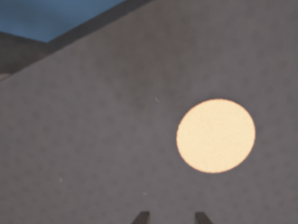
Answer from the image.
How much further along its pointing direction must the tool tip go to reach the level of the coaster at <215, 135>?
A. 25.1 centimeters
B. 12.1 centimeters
B.

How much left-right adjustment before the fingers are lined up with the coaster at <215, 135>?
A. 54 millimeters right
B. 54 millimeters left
A.

